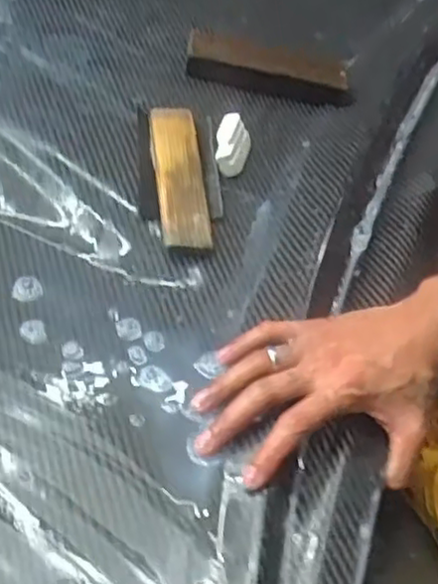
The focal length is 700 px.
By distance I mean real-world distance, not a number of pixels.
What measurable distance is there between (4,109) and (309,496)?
406 mm

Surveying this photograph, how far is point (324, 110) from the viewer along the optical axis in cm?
68.4

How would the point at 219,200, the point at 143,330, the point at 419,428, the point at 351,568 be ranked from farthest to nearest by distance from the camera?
1. the point at 219,200
2. the point at 143,330
3. the point at 419,428
4. the point at 351,568

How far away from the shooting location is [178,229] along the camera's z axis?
530mm

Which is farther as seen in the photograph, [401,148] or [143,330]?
[401,148]

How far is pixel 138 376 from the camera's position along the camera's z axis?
1.523 feet

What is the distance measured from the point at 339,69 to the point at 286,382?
383 mm

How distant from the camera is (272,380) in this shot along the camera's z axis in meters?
0.44

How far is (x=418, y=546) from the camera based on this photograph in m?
0.70

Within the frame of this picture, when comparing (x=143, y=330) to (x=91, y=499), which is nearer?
(x=91, y=499)

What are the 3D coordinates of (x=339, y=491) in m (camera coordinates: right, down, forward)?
(0.076, 0.125, 0.428)

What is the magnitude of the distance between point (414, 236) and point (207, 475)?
11.11 inches

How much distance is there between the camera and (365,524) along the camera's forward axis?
0.41 meters

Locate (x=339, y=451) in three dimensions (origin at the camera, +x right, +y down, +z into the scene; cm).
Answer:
(7.8, 10.4, 44.4)

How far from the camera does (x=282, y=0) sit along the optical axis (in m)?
1.19

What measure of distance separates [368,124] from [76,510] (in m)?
0.46

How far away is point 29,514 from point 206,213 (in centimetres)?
26.1

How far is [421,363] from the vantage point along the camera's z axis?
0.44 m

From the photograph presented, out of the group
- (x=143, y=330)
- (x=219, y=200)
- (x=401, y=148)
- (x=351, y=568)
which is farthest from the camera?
(x=401, y=148)

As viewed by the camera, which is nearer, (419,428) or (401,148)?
(419,428)

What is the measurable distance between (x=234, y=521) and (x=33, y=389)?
0.16 metres

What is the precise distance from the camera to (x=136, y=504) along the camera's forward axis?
0.41m

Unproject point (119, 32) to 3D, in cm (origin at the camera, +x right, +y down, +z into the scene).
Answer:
(-9.0, -23.7, 66.6)
